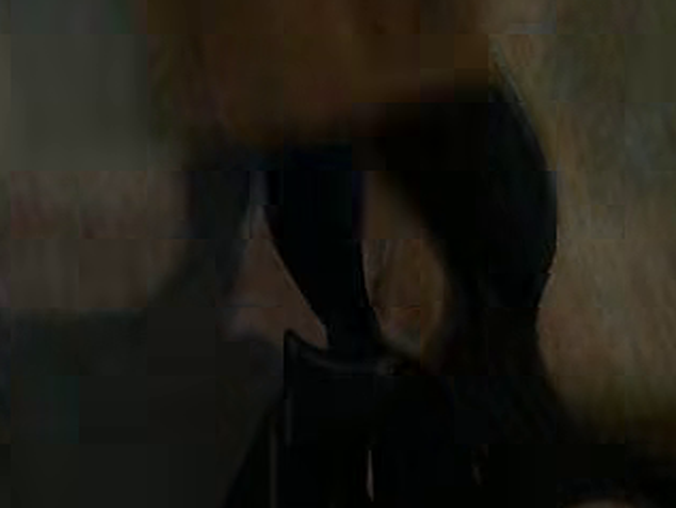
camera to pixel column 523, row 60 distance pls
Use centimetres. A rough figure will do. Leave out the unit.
12

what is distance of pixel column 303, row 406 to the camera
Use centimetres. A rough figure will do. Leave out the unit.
10

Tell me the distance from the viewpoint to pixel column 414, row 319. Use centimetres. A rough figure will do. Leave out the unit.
12

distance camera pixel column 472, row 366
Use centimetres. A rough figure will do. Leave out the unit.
12

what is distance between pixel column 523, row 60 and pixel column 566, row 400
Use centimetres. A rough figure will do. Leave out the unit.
5

